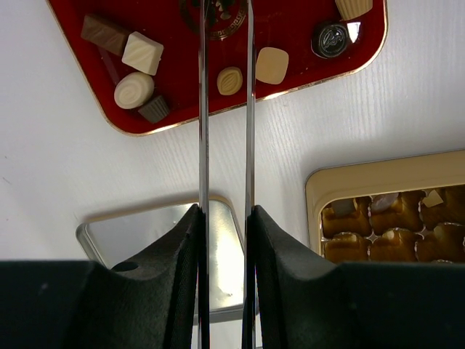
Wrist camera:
- If the gripper moved a little to the right in this view, would it get closer to the white swirl? Answer in JSON.
- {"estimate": "no"}
- Would pulling the white swirl to the left bring it closer to the centre of the photo? Answer in JSON.
- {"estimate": "no"}
- If the white square were knocked straight sideways toward the closer of the photo's left and right edges, which edge would it head for, right or left? Answer in JSON.
- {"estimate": "left"}
